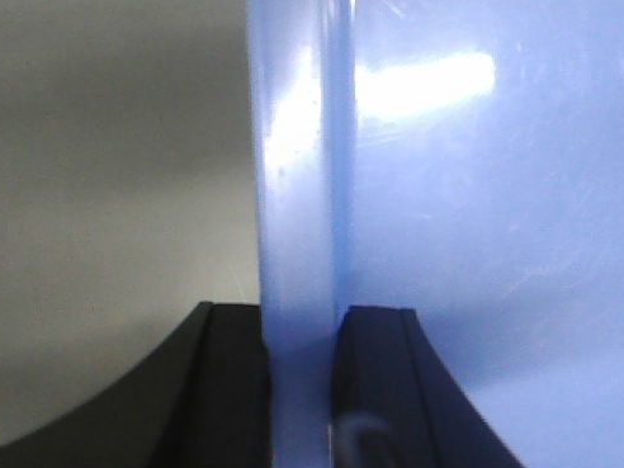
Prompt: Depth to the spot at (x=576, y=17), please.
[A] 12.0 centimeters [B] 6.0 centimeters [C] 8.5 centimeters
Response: [A] 12.0 centimeters

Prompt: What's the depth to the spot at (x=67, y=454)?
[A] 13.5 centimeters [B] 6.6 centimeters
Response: [B] 6.6 centimeters

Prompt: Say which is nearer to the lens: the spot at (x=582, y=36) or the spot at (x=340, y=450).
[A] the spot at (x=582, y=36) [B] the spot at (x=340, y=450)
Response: [B] the spot at (x=340, y=450)

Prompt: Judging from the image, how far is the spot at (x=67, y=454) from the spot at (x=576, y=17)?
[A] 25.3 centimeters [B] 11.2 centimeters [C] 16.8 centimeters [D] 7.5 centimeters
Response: [B] 11.2 centimeters

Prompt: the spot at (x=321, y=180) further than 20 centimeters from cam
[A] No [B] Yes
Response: [A] No

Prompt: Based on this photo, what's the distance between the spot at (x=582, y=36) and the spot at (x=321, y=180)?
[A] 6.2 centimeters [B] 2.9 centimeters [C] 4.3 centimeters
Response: [A] 6.2 centimeters

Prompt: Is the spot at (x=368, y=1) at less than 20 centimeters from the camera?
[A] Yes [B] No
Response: [A] Yes

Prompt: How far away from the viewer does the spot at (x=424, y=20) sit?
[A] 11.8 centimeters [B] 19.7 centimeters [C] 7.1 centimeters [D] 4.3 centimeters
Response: [A] 11.8 centimeters

